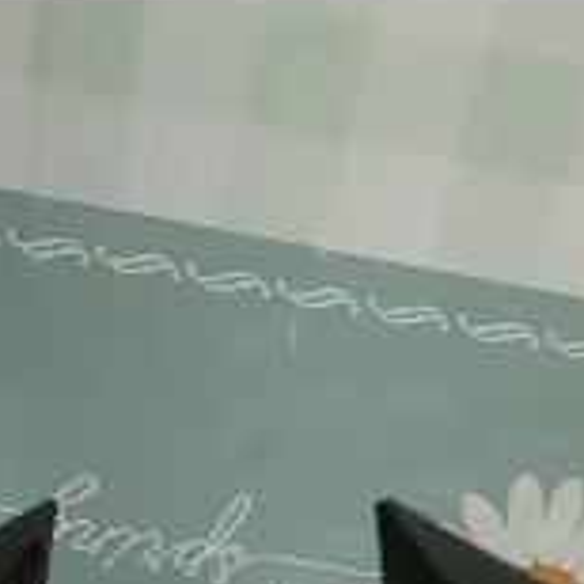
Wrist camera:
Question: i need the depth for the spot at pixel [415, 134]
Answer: approx. 332 mm

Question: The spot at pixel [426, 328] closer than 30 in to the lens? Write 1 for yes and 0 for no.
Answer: 1

